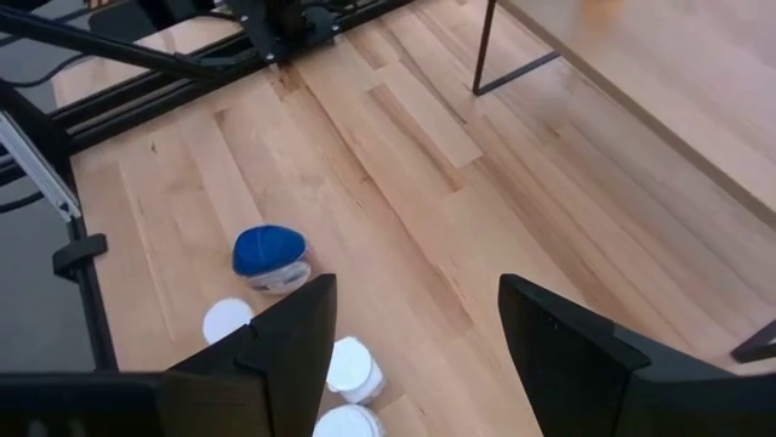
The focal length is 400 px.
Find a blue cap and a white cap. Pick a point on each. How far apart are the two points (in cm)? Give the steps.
Blue cap: at (268, 244), depth ≈ 35.1 cm
White cap: at (230, 315), depth ≈ 35.1 cm
Difference in the image plane ≈ 7.1 cm
Depth difference = 35.1 − 35.1 = 0.0 cm
Straight-line distance = √(difference in the image plane² + depth difference²) = √(7.1² + 0.0²) = 7.1 cm
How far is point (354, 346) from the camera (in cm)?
31.5
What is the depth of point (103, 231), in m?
0.480
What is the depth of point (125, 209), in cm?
49.3
